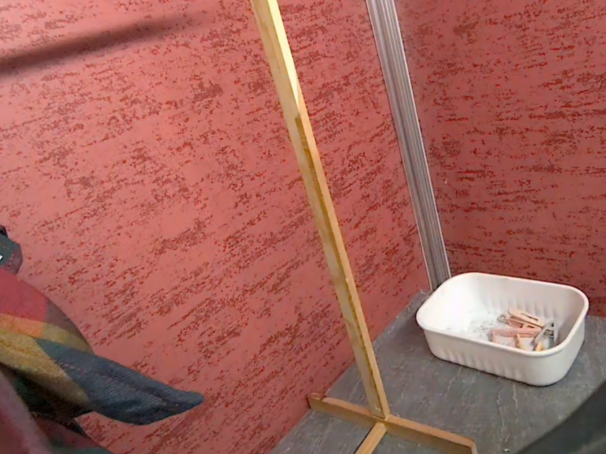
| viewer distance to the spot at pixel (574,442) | 10.0 cm |
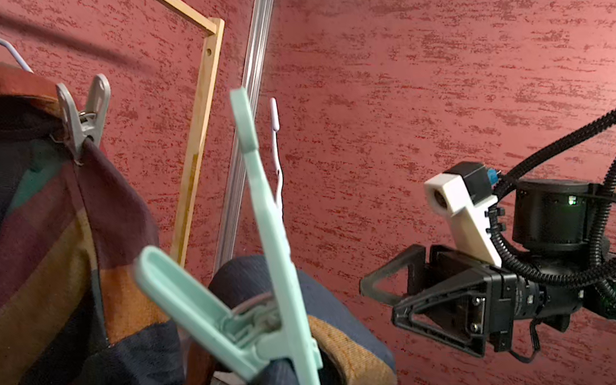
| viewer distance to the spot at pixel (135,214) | 19.7 cm |
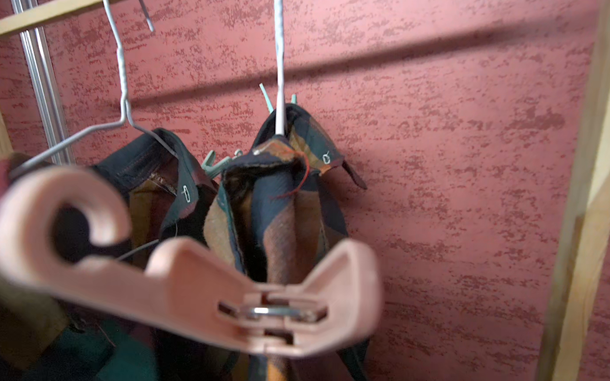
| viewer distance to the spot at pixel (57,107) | 59.9 cm |
